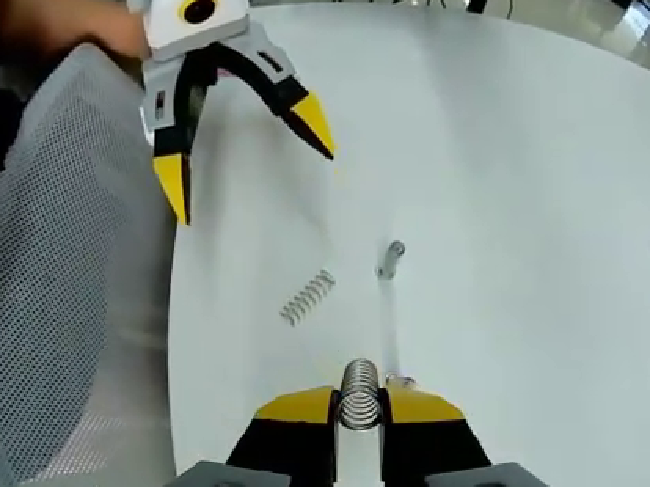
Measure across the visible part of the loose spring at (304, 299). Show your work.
Actual size ≈ 5.6 cm
Edges: (284, 320), (331, 274)
Size in the image = √((331 − 284)² + (320 − 274)²) = 66 px
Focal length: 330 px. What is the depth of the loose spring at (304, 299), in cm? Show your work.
Distance from the camera = focal length × actual size / size in the image = 330 × 5.6 / 66 = 28.0 cm
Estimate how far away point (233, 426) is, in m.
0.232
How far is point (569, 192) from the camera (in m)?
0.332
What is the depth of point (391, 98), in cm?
36.6
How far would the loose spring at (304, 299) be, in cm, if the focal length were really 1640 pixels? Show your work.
Distance from the camera = focal length × actual size / size in the image = 1640 × 5.6 / 66 = 139.2 cm
